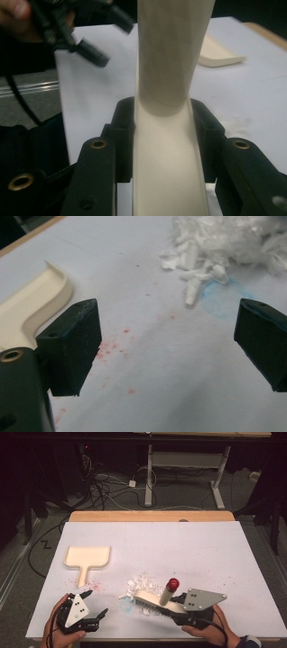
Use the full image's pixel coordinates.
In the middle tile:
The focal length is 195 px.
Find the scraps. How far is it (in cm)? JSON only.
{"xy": [231, 243], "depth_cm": 22.5}
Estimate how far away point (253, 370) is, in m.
0.14
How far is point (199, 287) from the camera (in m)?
0.20
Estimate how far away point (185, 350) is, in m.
0.16
